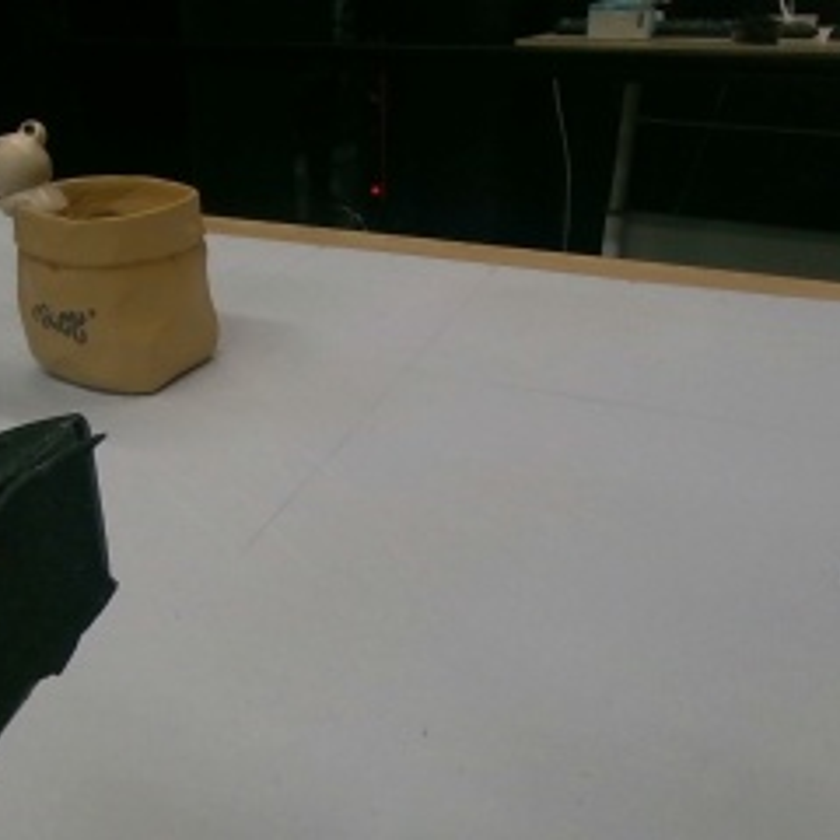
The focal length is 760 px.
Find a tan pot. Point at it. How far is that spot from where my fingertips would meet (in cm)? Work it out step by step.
Where the fingertips would meet: at (470, 478), depth ~ 11.2 cm
Tan pot: at (110, 281), depth ~ 29.9 cm
Forward = object depth - fingertip depth = 29.9 - 11.2 = 18.7 cm
Right of the fingertips ~ -12.7 cm
Down from the fingertips ~ -6.4 cm
Straight-line distance = sqrt(forward**2 + right**2 + down**2) = sqrt(18.7**2 + (-12.7)**2 + (-6.4)**2) = 23.5 cm
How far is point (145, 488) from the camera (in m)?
0.27
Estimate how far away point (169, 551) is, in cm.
23.8
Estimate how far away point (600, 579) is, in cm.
22.9
